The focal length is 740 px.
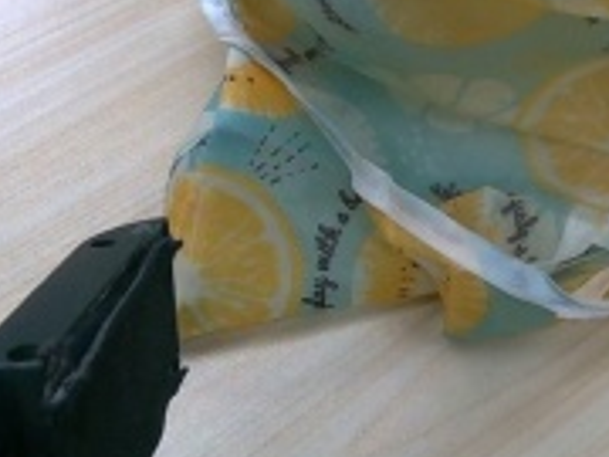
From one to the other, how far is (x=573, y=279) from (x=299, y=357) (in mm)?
69

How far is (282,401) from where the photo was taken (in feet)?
0.56

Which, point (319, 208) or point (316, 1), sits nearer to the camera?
point (316, 1)

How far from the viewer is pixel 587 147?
169 millimetres

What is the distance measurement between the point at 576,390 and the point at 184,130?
0.12 m

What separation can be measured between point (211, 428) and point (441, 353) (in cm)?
5.6

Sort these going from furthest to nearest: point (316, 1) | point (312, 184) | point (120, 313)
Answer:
point (312, 184) > point (316, 1) > point (120, 313)

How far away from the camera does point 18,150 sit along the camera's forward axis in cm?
20.4

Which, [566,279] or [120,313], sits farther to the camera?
[566,279]

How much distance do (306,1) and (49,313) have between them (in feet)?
0.28

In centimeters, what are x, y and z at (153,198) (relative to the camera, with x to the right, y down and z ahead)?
(-3.9, -0.8, 19.6)

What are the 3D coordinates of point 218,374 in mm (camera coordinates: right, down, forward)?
(-20, 34, 174)

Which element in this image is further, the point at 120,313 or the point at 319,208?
the point at 319,208

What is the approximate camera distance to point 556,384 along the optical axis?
0.17 metres

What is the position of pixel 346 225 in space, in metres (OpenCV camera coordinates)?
(0.010, -0.001, 0.168)

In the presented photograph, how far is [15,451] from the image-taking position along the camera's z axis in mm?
71

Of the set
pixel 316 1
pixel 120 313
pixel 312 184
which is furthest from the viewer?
pixel 312 184

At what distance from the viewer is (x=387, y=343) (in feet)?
0.58

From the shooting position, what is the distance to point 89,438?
0.247ft

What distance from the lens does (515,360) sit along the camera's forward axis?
17.2 centimetres

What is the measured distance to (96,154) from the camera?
0.664 ft

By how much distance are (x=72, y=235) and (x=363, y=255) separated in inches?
2.98
